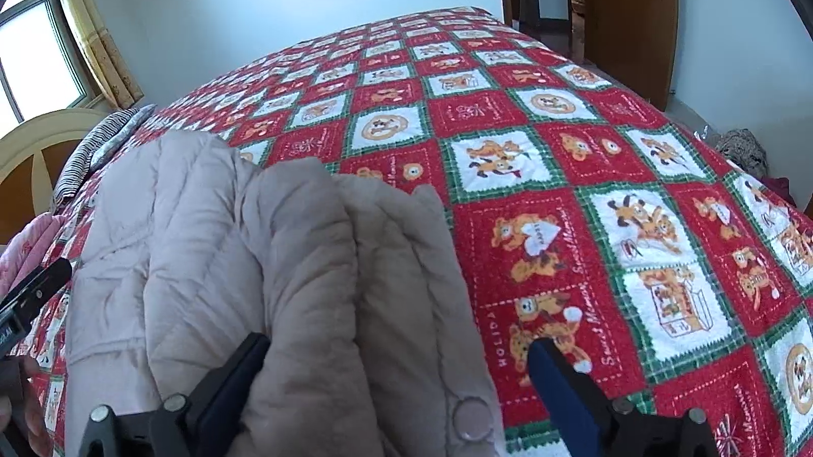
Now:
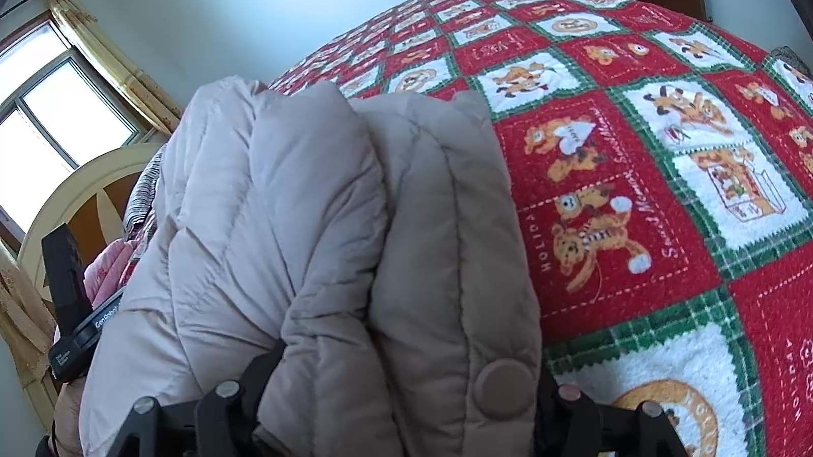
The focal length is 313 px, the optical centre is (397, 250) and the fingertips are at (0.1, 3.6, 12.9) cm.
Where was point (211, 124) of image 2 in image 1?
[192, 180]
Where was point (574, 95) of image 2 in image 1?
[544, 189]
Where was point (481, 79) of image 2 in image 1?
[455, 146]
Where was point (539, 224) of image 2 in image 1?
[498, 323]
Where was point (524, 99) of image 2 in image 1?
[496, 182]
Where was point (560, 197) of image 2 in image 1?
[520, 299]
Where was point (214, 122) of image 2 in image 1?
[195, 179]
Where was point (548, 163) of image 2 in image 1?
[513, 262]
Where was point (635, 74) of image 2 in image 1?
[604, 178]
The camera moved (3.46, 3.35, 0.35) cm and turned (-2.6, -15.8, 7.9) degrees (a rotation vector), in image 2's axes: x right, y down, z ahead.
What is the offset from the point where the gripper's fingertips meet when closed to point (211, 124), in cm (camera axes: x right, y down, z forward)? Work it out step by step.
In image 1: (192, 180)
Lens distortion: too large to triangulate
Depth ~ 11.2 cm
Right of the camera ~ -8.2 cm
Down from the camera ~ -5.6 cm
From the fingertips = (right, down, depth) - fingertips = (-8.2, -5.6, 11.2) - (0.1, 3.6, 12.9) = (-8.3, -9.2, -1.7) cm
Is that point where the fingertips would close? no
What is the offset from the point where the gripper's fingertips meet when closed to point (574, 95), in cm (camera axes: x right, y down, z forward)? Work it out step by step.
In image 1: (544, 189)
Lens distortion: too large to triangulate
Depth ~ 16.9 cm
Right of the camera ~ 12.1 cm
Down from the camera ~ -10.6 cm
From the fingertips = (right, down, depth) - fingertips = (12.1, -10.6, 16.9) - (0.1, 3.6, 12.9) = (12.0, -14.2, 4.0) cm
Is that point where the fingertips would close? no
